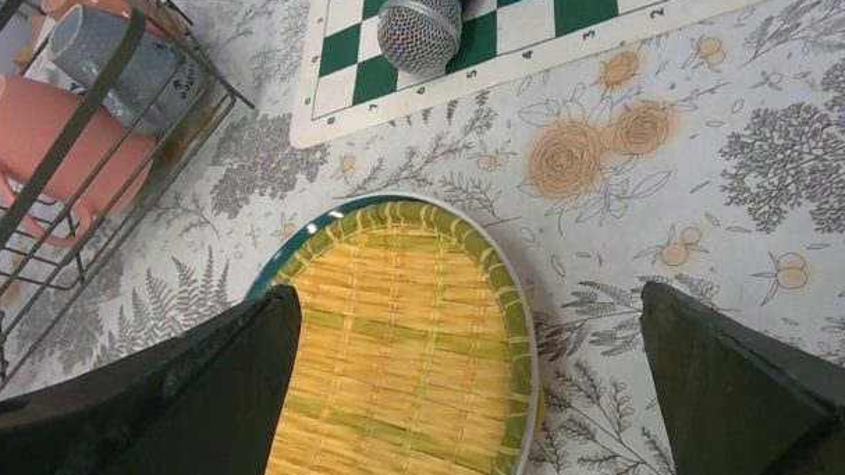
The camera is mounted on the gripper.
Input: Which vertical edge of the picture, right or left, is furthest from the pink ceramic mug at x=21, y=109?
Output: Right.
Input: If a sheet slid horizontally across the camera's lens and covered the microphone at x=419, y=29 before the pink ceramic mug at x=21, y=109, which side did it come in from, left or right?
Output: Right.
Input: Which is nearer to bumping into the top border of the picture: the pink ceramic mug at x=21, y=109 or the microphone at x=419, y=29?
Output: The microphone.
